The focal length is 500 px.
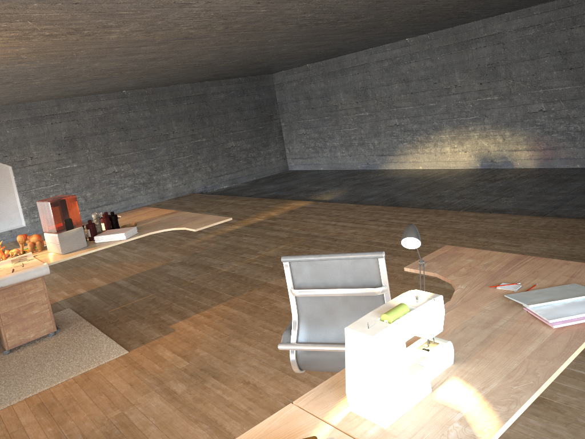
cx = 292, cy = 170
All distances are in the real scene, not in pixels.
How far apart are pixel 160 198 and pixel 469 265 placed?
9.69 m

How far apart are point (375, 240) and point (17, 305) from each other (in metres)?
3.54

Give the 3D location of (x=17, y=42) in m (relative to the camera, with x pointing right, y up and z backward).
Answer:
(-2.28, 1.06, -4.17)

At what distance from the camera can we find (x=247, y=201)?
9.46 metres

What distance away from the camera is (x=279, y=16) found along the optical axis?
505 centimetres

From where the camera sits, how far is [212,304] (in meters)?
4.53

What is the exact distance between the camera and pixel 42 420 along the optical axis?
121 inches

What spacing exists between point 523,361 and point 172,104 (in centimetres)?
1075

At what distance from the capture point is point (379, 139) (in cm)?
1095

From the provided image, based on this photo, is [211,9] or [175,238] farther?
[175,238]

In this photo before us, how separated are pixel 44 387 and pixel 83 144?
24.7ft

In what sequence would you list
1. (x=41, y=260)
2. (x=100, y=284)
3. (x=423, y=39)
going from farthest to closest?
(x=423, y=39) → (x=100, y=284) → (x=41, y=260)

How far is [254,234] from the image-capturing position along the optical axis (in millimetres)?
6860

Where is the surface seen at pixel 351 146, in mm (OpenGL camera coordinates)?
(1364, 550, -11634)

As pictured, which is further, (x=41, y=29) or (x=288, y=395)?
(x=41, y=29)

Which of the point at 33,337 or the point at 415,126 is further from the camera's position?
the point at 415,126

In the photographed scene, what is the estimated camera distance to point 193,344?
3784mm

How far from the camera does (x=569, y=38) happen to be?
763 centimetres

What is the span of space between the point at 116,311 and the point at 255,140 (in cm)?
849

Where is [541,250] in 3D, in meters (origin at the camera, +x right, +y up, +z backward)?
(2.21, -0.71, -4.48)

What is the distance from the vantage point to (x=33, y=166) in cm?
971

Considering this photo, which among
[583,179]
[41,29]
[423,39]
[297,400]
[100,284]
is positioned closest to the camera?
[297,400]

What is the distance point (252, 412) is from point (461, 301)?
1.43 metres
